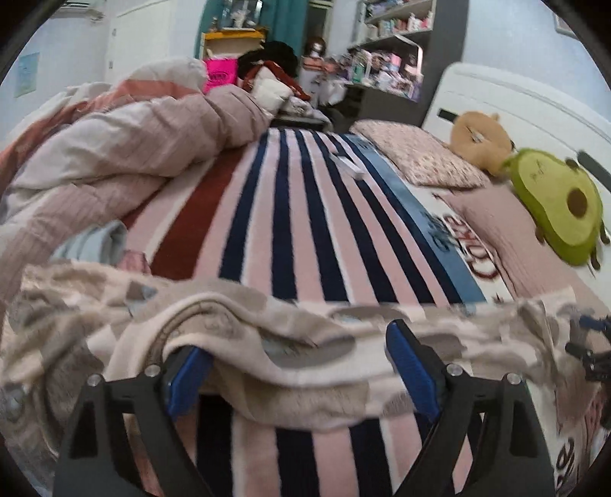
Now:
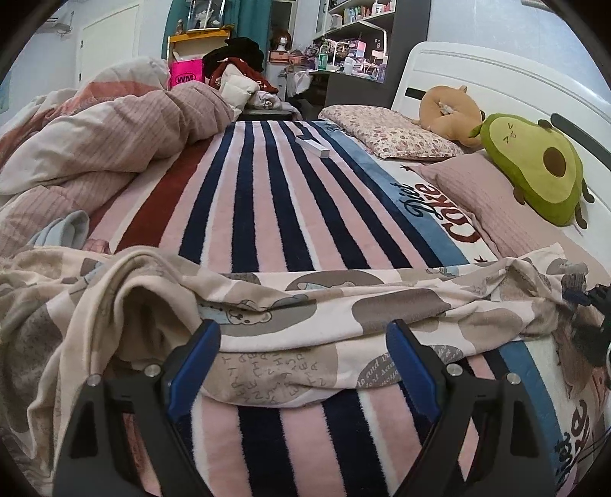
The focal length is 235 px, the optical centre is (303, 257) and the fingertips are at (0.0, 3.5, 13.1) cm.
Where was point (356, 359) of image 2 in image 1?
[383, 393]
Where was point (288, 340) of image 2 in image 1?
[331, 377]
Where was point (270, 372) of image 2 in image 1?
[310, 401]
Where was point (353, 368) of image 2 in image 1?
[379, 401]
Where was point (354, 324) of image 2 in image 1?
[386, 362]
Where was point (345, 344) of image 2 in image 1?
[376, 381]
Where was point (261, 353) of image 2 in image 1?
[307, 386]
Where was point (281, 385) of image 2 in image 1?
[318, 412]
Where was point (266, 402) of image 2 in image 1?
[302, 426]
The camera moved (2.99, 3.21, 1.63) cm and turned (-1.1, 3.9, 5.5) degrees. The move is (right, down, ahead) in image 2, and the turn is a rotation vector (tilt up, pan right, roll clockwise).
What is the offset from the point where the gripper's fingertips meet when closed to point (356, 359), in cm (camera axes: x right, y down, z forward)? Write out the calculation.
In image 1: (383, 393)
Lens distortion: too large to triangulate
Estimated depth ≈ 17.1 cm
Right of the camera ≈ 4.2 cm
Down from the camera ≈ 8.1 cm
Offset = (right, down, depth) - fingertips = (4.2, 8.1, 17.1) - (0.0, 3.5, 13.1) = (4.2, 4.6, 4.0) cm
Would closing now pinch that exact spot? no
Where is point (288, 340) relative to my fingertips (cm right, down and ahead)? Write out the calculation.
In image 1: (331, 377)
Lens distortion: too large to triangulate
Estimated depth ≈ 16.7 cm
Right of the camera ≈ -1.1 cm
Down from the camera ≈ 6.2 cm
Offset = (right, down, depth) - fingertips = (-1.1, 6.2, 16.7) - (0.0, 3.5, 13.1) = (-1.1, 2.7, 3.6) cm
Would closing now pinch that exact spot? no
